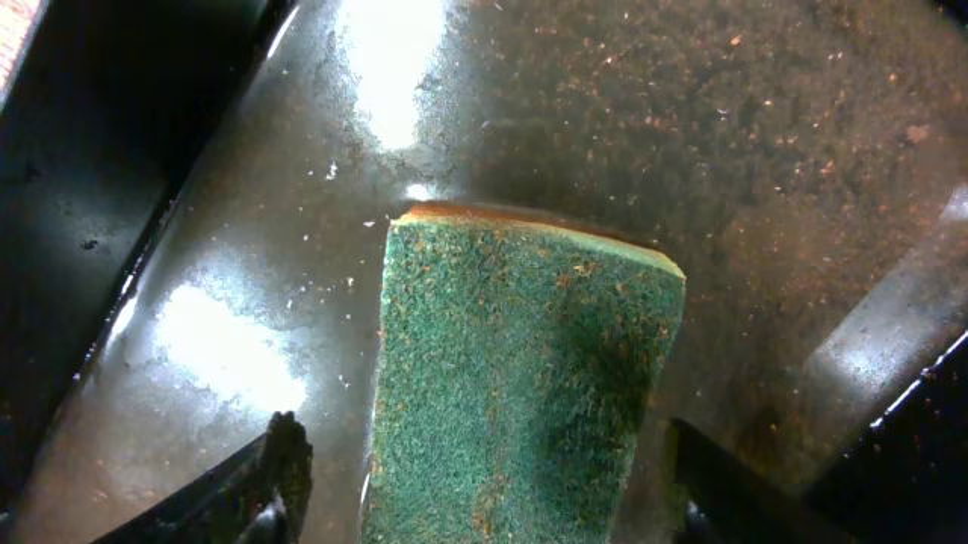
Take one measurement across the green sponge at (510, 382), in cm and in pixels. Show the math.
True span ≈ 5.3 cm
Opposite edges: (378, 372), (645, 393)
Span in pixels = √((645 − 378)² + (393 − 372)²) = 268 px
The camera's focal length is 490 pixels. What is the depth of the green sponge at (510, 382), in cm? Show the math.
Distance = focal length × true span / span in pixels = 490 × 5.3 / 268 = 9.7 cm
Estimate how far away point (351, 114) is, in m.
0.11
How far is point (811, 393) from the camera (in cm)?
11.9
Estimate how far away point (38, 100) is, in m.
0.08
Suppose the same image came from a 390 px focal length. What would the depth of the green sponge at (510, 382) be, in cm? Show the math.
Distance = focal length × true span / span in pixels = 390 × 5.3 / 268 = 7.7 cm
